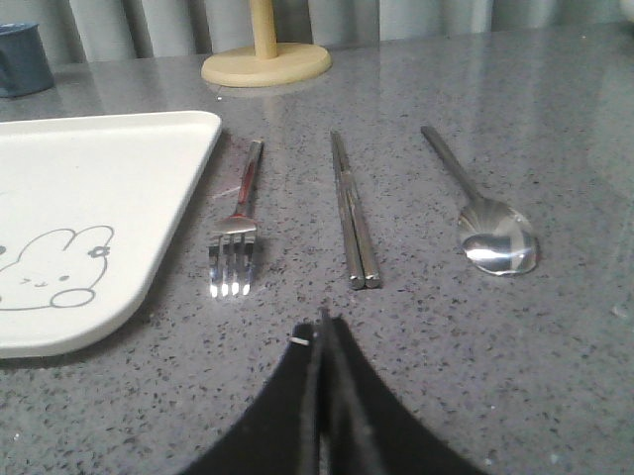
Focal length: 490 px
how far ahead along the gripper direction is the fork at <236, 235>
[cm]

Around 13.4 cm to go.

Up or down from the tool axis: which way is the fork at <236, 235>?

It's down in the gripper's frame.

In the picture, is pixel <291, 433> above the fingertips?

No.

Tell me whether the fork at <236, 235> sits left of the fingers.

Yes.

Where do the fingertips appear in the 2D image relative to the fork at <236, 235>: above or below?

In the 2D image, the fingertips are below the fork at <236, 235>.

